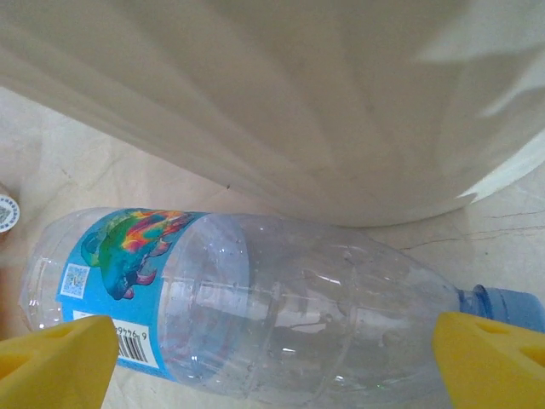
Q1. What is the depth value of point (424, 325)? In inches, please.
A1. 4.2

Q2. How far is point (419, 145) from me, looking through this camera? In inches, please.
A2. 3.0

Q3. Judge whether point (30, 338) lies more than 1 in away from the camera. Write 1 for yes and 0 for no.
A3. 1

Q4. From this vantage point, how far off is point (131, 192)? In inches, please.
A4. 9.4

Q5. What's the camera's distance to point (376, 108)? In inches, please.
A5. 2.5

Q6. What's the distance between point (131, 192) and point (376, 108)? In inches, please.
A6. 8.3

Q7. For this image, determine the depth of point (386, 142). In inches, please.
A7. 3.0

